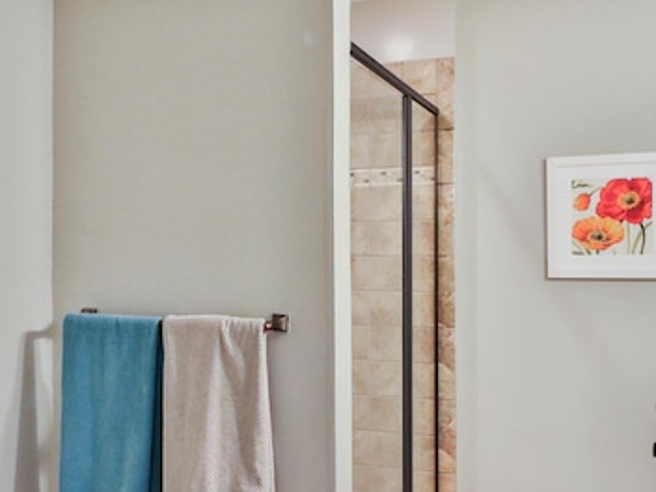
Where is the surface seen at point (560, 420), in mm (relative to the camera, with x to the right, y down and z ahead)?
(979, 734, 2800)

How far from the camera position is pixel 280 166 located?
174 cm

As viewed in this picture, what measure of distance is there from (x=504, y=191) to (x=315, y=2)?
4.89 ft

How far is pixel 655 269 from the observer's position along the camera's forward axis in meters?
2.65

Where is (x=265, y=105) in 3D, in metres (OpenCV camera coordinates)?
(-0.15, -0.35, 1.75)

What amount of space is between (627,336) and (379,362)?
3.40 feet

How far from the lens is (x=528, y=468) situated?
2.85m

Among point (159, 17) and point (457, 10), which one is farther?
point (457, 10)

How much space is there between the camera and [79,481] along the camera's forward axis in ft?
5.93

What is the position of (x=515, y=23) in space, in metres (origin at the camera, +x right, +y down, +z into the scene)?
(0.80, -0.95, 2.90)

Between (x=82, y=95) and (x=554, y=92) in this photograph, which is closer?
(x=82, y=95)

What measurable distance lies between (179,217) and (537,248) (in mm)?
1623

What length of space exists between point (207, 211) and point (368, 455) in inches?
45.9

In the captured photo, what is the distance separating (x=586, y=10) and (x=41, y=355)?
94.8 inches

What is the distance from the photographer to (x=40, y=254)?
1.95m

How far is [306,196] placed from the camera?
1.71m

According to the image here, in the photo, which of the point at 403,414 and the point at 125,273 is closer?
the point at 125,273

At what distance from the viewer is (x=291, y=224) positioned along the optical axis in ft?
5.64

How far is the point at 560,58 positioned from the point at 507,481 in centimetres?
181

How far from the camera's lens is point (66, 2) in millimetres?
1990

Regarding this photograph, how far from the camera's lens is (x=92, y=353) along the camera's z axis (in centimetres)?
183
